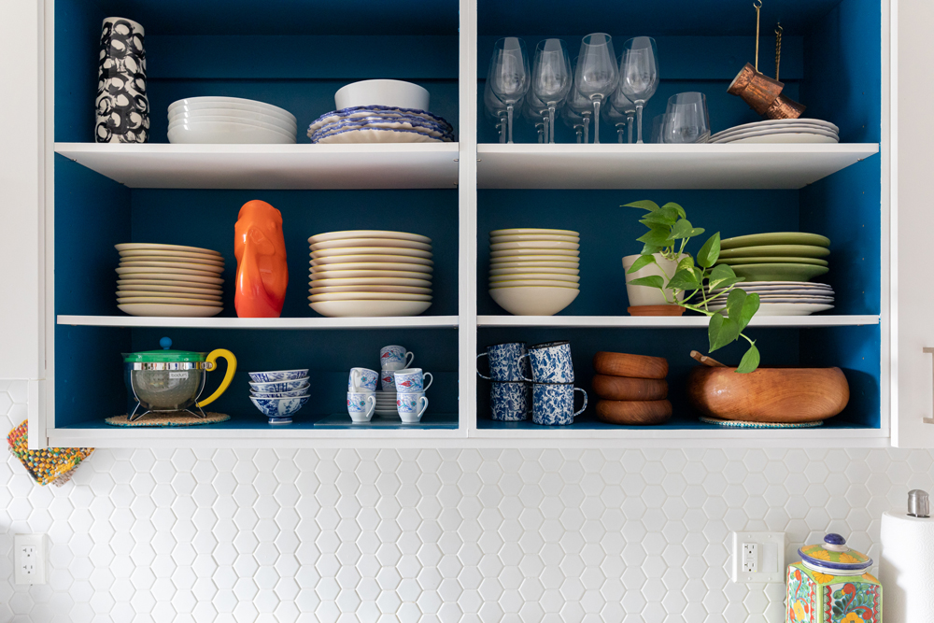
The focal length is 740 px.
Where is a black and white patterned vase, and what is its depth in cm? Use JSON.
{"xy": [121, 84], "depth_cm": 154.4}
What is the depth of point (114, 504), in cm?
176.0
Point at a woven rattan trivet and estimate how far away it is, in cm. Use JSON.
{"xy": [169, 419], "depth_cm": 151.7}
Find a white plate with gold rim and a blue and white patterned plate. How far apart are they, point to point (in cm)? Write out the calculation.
White plate with gold rim: at (372, 251), depth ≈ 149.3 cm
Blue and white patterned plate: at (374, 111), depth ≈ 147.0 cm
Offset across the image ≈ 27.8 cm
Depth offset = 149.3 - 147.0 = 2.3 cm
Distance = sqrt(offset across the image^2 + depth offset^2) = sqrt(27.8^2 + 2.3^2) = 27.9 cm
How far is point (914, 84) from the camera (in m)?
1.420
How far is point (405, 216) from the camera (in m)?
1.776
